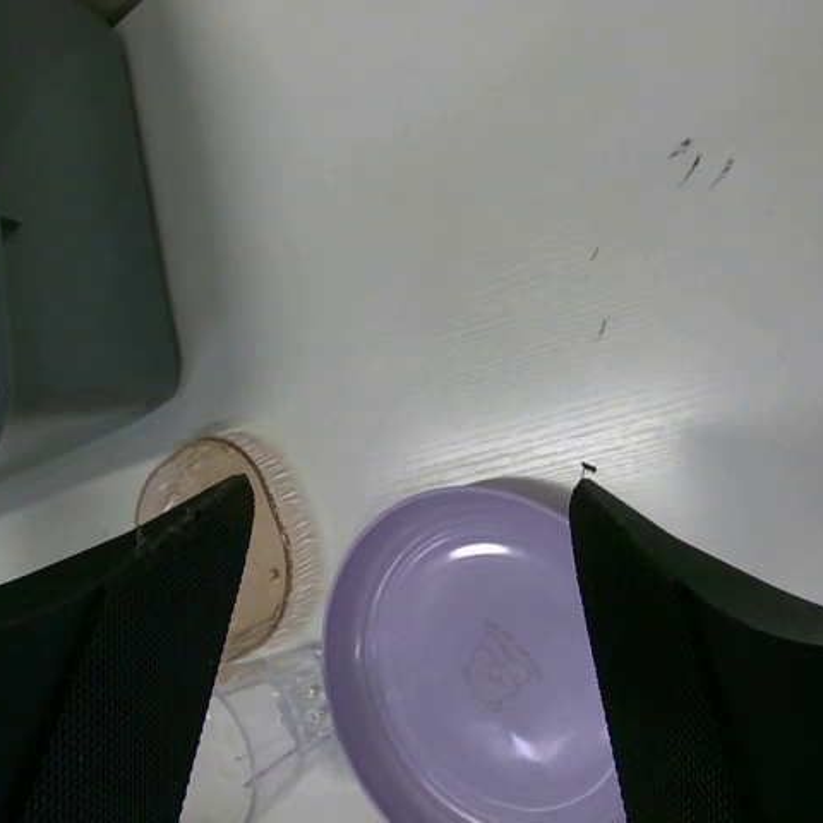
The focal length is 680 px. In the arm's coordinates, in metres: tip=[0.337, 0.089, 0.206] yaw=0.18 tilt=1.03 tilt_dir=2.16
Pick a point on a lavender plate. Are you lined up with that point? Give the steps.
Lavender plate: pixel (460, 672)
Where the gripper would land if lowered vertically: (654, 459)
Offset right in the image ≈ -0.103 m
Offset up in the image ≈ -0.117 m
Image right, in the arm's axes = (cos(yaw), sin(yaw)) = (cos(0.18), sin(0.18)) = (0.984, 0.179)
Image up, in the arm's axes = (-sin(yaw), cos(yaw)) = (-0.179, 0.984)
Move = offset right * image right + offset up * image up = -0.103 * (0.984, 0.179) + (-0.117) * (-0.179, 0.984) = (-0.080, -0.134) m
Goal = tip + move = (0.337, 0.089) + (-0.080, -0.134) = (0.257, -0.045) m
Distance to move = sqrt((-0.080)^2 + (-0.134)^2) = 0.156 m
Lined up (within 0.02 m)? 0.156 >= 0.02, so no
